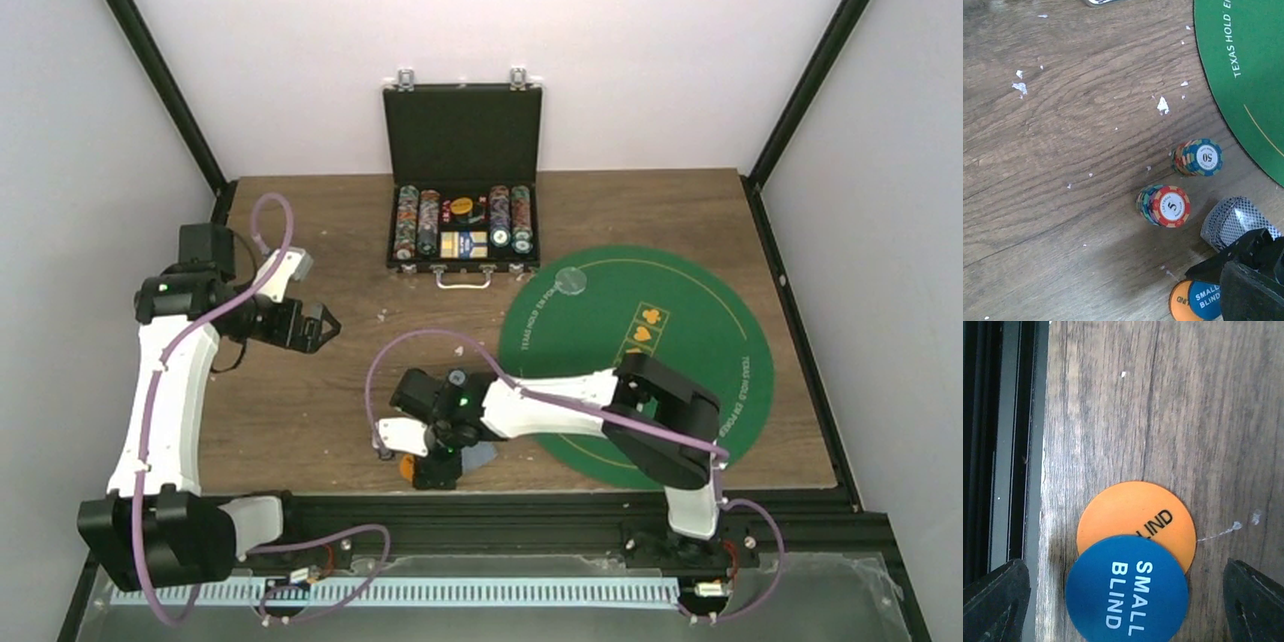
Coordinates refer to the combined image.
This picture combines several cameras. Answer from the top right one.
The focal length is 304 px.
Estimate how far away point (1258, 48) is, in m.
0.399
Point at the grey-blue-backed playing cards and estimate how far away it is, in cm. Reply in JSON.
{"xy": [1233, 220], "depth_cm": 32.9}
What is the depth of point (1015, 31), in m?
0.318
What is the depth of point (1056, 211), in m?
0.307
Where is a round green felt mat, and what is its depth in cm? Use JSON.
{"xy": [1280, 77], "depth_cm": 40.3}
